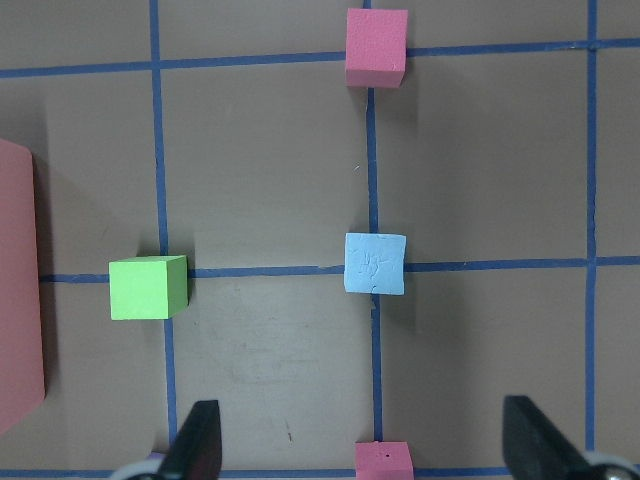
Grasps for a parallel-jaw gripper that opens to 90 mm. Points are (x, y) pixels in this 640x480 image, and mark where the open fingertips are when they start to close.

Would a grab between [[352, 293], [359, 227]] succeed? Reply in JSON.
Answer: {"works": true}

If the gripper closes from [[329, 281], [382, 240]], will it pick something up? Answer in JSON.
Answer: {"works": false, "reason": "finger_hits_object"}

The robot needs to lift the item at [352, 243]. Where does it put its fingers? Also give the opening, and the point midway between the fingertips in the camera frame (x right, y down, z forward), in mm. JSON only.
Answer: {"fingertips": [[336, 260], [409, 262]], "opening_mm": 77, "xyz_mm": [53, 21, 493]}

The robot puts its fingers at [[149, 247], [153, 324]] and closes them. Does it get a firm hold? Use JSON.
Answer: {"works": true}

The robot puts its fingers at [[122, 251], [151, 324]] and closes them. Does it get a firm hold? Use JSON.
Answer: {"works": true}

